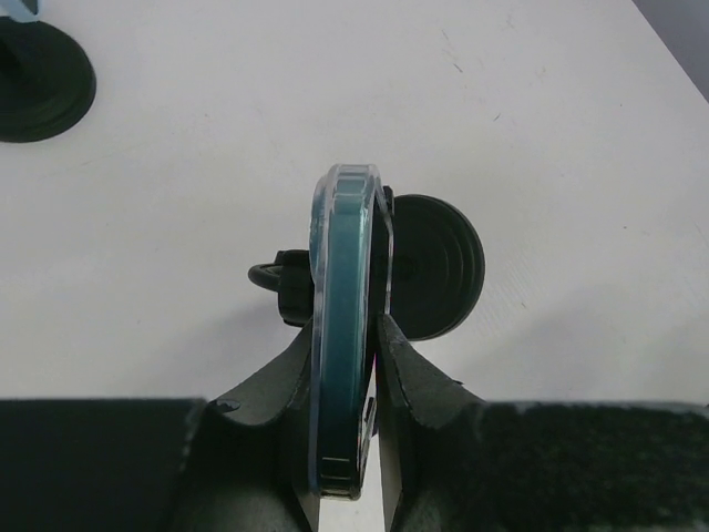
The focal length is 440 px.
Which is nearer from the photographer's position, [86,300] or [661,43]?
[86,300]

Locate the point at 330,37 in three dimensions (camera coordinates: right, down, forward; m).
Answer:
(-0.026, -0.236, 0.433)

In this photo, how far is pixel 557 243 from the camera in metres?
0.418

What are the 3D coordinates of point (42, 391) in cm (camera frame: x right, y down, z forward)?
(-22.1, 8.3, 30.2)

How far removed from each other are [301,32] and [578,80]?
0.309 meters

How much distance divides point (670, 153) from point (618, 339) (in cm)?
23.4

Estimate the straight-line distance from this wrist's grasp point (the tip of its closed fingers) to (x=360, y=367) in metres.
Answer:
0.049

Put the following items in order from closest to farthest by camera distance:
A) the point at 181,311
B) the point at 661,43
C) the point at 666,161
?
the point at 181,311, the point at 666,161, the point at 661,43

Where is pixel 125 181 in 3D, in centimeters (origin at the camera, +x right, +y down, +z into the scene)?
(-19.0, -7.5, 35.4)

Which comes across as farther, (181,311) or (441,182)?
(441,182)

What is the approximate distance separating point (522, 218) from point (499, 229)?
0.029 meters

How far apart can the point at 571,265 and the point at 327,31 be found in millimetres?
333

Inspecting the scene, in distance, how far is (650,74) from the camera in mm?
508

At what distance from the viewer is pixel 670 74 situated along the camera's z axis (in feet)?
1.686

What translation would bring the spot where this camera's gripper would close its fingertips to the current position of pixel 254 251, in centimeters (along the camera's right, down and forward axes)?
(-8.3, -3.5, 20.9)

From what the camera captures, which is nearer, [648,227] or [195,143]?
[195,143]

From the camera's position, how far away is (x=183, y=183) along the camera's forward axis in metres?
0.363

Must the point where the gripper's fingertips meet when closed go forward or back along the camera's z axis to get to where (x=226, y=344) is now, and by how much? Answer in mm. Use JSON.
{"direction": "forward", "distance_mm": 185}

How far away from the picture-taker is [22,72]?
0.340m

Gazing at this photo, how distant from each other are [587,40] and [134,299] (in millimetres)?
557

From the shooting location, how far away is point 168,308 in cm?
33.3

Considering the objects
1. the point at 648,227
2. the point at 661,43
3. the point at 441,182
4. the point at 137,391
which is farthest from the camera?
the point at 661,43

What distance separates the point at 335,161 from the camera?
1.300ft

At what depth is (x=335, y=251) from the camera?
10.4cm

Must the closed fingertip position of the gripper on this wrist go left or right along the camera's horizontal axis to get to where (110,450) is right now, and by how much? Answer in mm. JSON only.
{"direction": "left", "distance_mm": 17}

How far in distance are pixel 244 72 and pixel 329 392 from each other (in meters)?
0.384

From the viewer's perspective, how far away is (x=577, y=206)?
17.08 inches
